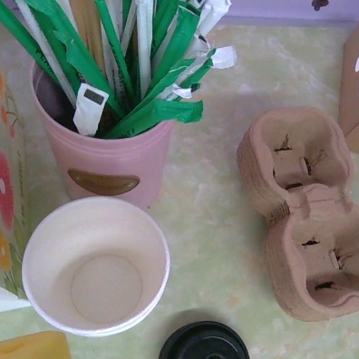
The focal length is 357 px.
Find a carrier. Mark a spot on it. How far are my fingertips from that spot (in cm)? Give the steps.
Where the fingertips would meet: pixel (236, 328), depth ≈ 9.5 cm
Carrier: pixel (314, 228), depth ≈ 35.2 cm
Ahead = object depth - fingertip depth = 35.2 - 9.5 = 25.7 cm
Right of the fingertips ≈ 8.0 cm
Down from the fingertips ≈ -1.9 cm
Distance = sqrt(ahead^2 + right^2 + down^2) = sqrt(25.7^2 + 8.0^2 + (-1.9)^2) = 27.0 cm
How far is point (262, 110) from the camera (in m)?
0.487
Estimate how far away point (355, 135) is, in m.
0.471
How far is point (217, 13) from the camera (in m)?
0.214
